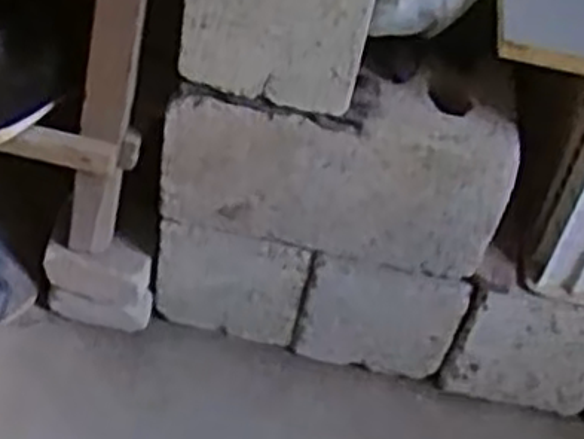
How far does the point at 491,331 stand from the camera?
1.08m

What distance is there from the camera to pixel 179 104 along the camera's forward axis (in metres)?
0.94

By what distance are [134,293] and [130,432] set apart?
14.6 centimetres

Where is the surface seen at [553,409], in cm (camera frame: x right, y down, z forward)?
(28.1, 20.5, 114.9)

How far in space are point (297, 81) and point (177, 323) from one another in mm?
359

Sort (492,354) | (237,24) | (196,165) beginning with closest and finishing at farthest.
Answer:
(237,24)
(196,165)
(492,354)

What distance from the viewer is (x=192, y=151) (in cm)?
99.0

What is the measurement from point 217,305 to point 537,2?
0.46 meters

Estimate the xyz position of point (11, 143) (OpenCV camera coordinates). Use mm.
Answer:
(-272, -73, 943)

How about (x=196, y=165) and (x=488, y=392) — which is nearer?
(x=196, y=165)

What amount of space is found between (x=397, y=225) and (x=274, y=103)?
0.19m

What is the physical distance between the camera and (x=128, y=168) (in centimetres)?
100.3

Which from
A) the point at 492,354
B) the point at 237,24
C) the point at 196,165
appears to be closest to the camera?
the point at 237,24

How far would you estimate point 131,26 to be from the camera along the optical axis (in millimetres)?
899

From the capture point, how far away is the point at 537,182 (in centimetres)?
108.2

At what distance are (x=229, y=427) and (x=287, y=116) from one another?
1.101 ft

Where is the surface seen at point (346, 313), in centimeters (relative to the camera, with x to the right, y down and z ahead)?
(5.6, 9.8, 108.5)

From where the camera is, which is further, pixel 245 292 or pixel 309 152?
pixel 245 292

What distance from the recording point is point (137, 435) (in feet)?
3.35

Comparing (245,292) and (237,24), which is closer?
(237,24)

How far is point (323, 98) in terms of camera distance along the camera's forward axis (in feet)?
3.01

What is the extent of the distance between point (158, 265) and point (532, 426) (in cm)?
44.3

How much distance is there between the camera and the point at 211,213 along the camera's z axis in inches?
39.71
